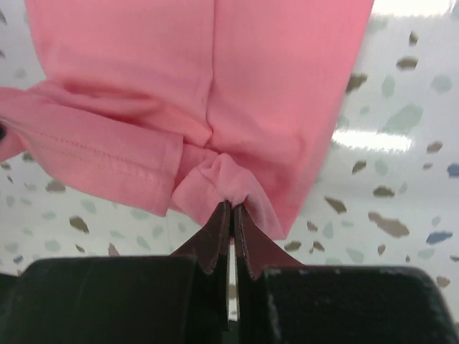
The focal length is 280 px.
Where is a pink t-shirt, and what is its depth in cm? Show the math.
Pixel: (183, 105)
Edge pixels: (40, 60), (334, 121)
Span in the image = sqrt((334 - 40)^2 + (121 - 60)^2) = 300 px
Real span ≈ 19.5 cm
Depth = focal length * real span / span in the image = 280 * 19.5 / 300 = 18.2 cm
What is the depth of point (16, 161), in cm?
23.6
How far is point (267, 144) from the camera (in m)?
0.176
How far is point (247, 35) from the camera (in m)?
0.159
